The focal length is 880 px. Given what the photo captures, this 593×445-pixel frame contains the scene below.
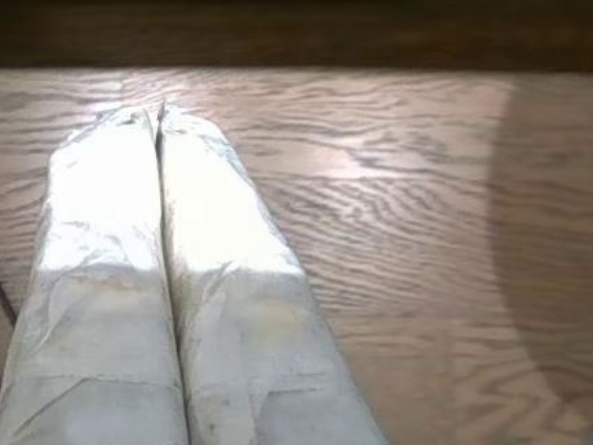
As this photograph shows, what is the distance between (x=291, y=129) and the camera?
85.4 centimetres

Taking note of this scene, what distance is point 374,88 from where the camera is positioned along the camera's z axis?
87.4cm

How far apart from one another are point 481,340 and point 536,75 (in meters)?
0.256

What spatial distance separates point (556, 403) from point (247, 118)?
0.384 m

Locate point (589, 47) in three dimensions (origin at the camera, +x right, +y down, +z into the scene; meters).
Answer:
(0.269, -0.168, 0.920)

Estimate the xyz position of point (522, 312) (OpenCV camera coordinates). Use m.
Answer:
(0.199, 0.083, 0.887)

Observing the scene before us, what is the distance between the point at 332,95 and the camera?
865mm

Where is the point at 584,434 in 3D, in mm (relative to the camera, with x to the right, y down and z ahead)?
(252, 193, 894)

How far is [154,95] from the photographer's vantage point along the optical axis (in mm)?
825

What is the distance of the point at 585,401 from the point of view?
0.897m

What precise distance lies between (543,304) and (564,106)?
0.618 feet

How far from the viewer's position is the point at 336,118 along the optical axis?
2.834 feet

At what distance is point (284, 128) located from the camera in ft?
2.798

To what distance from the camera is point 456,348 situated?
870 mm

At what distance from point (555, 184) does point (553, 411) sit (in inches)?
8.24

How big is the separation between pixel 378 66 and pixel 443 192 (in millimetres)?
133

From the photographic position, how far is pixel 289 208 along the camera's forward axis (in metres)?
0.844

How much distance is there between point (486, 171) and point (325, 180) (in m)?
0.151
